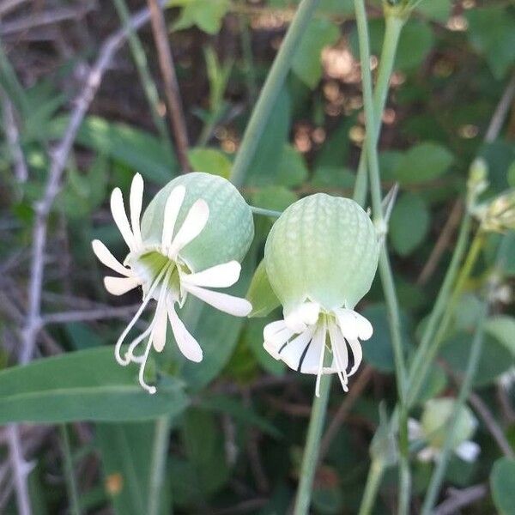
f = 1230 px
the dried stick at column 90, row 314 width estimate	0.2 centimetres.
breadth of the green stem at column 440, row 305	0.2 centimetres.
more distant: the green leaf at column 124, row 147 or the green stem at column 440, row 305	The green leaf.
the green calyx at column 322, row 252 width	1.5 centimetres.
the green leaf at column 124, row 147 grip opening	0.7 centimetres.
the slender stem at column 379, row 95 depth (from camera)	17.1 centimetres.
